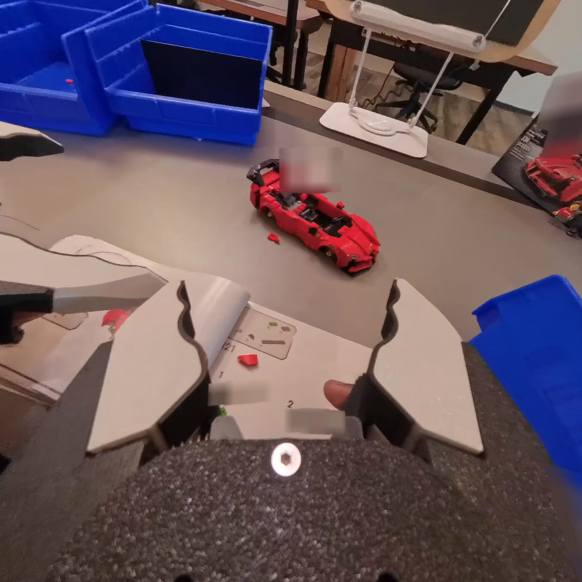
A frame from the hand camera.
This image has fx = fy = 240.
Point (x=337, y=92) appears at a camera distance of 2.283 metres.
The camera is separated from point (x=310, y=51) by 3.534 metres.
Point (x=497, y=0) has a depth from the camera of 0.343 metres.
